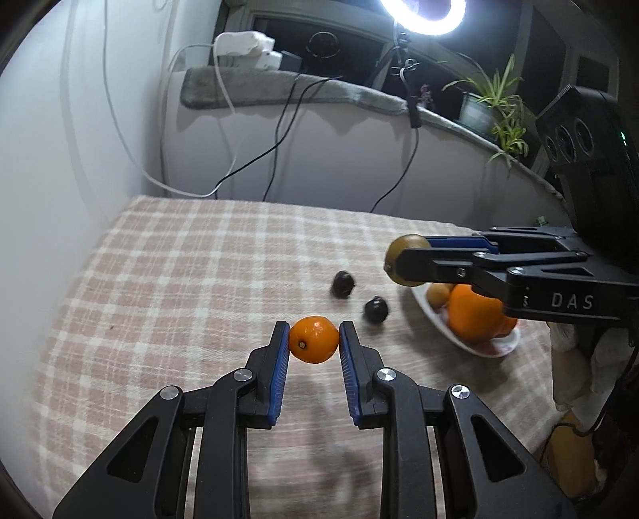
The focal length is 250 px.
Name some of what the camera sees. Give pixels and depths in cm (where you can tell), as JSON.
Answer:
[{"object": "small orange fruit", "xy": [313, 339], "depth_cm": 10.8}, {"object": "checked tablecloth", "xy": [192, 280], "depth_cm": 22.0}, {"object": "ring light", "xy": [423, 15]}, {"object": "potted plant", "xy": [491, 107], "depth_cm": 42.1}, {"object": "flowered plate", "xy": [435, 319], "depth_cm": 20.3}]

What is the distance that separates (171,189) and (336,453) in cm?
54.0

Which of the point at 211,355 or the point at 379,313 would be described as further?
the point at 379,313

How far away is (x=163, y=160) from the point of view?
0.406 metres

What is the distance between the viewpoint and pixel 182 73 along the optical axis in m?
0.292

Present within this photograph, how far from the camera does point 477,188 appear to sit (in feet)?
1.829

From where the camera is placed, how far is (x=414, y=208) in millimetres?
585

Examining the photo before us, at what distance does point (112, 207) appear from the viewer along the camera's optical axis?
254 mm

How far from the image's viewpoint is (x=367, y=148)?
1.520ft

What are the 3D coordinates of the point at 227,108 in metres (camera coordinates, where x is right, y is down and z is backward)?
(-0.162, -0.289, -0.366)

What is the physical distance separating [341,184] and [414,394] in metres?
0.502

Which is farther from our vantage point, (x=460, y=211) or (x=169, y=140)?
(x=460, y=211)

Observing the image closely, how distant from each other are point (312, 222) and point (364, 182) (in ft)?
0.833

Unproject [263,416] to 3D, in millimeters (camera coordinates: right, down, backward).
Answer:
(-16, 47, -65)

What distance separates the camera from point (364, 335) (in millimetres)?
217

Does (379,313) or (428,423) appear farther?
(379,313)

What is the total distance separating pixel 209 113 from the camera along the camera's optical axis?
14.32 inches

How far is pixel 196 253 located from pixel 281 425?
19.3 cm
